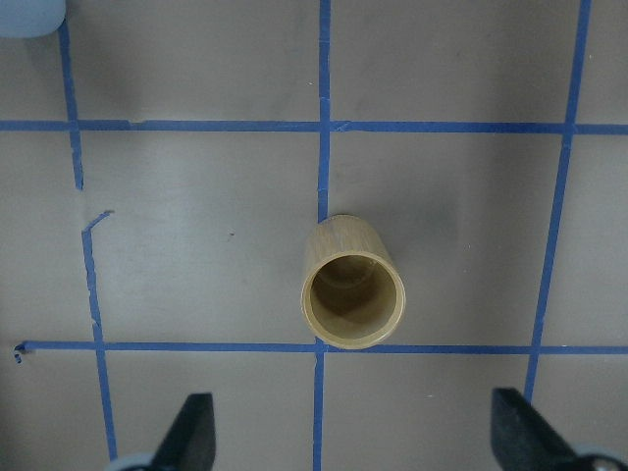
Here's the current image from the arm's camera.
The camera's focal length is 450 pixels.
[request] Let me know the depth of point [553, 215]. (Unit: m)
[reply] 0.466 m
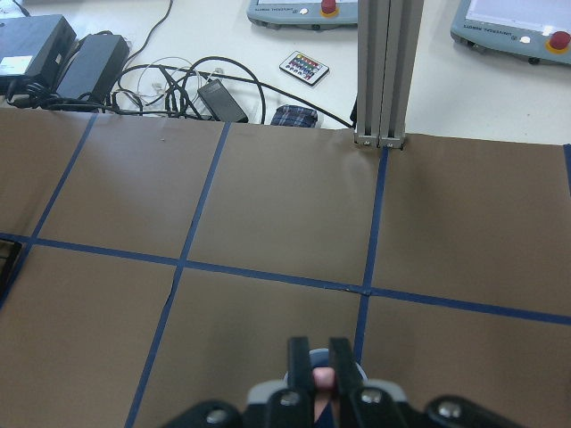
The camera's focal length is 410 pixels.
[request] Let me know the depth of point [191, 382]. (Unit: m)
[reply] 0.480 m
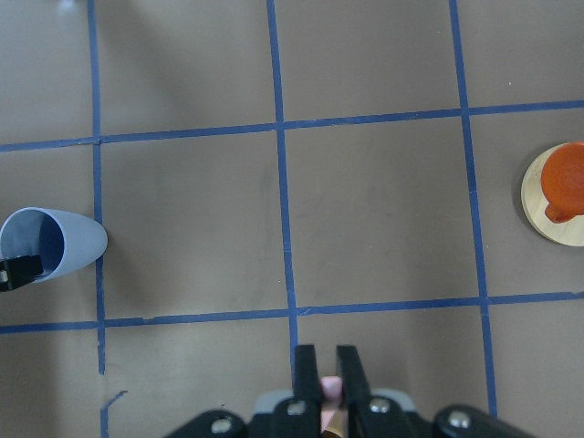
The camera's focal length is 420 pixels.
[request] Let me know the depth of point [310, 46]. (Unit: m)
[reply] 0.552 m
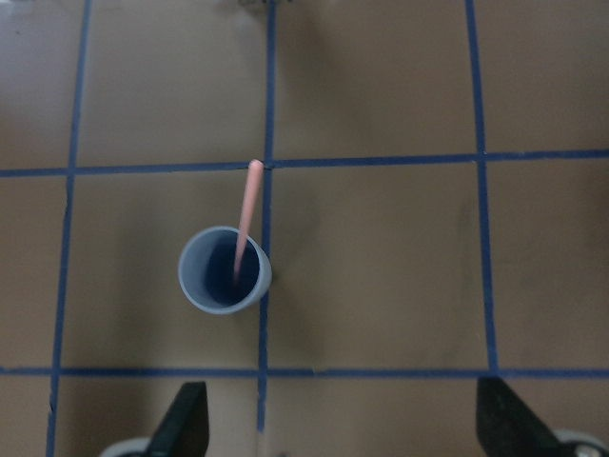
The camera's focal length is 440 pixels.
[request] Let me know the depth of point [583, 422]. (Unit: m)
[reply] 0.448 m
